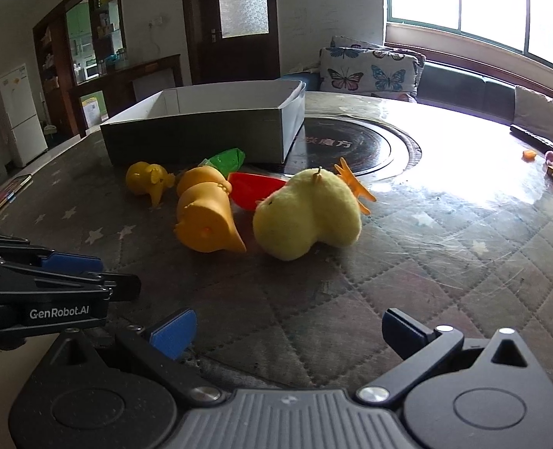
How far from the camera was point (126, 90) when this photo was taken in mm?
2484

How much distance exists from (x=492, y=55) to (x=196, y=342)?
288.4cm

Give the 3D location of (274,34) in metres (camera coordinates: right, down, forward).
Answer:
(-0.030, -1.484, 1.888)

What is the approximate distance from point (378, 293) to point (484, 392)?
0.142m

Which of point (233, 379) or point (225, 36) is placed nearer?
point (233, 379)

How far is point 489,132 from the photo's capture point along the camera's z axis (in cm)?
46.9

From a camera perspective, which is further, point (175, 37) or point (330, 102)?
point (175, 37)

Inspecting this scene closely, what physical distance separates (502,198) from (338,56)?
1.608 meters

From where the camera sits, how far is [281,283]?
0.649ft

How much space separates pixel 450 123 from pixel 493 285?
1.493 ft

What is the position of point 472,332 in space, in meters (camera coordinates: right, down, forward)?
(0.129, 0.070, 0.147)

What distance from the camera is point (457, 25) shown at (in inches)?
68.93

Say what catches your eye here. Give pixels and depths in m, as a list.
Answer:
- small yellow toy [148,178]: 0.271 m
- yellow plush chick [308,217]: 0.197 m
- dark round hotplate [351,147]: 0.386 m
- grey open box [204,136]: 0.336 m
- large orange duck toy [206,217]: 0.194 m
- red bowl [254,190]: 0.234 m

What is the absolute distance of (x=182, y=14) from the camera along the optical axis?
196.8 centimetres

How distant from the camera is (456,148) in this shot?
383mm

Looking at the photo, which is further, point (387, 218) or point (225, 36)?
point (225, 36)

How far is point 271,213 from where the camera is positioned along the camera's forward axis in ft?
0.646

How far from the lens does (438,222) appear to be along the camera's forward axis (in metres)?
0.239
